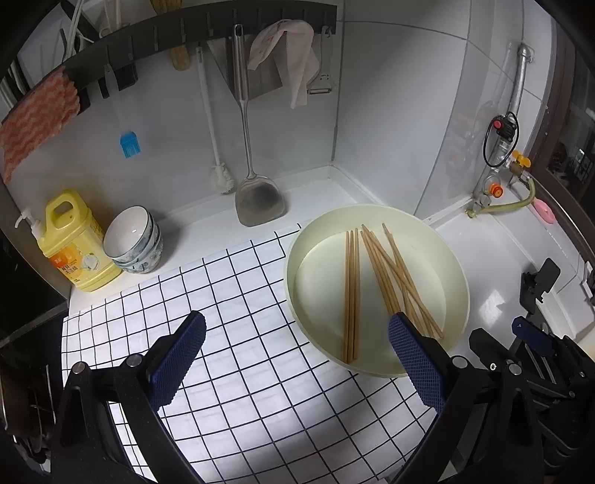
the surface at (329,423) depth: 237 mm
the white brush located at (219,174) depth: 415 mm
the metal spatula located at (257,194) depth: 411 mm
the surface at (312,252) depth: 387 mm
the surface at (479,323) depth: 313 mm
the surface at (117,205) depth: 346 mm
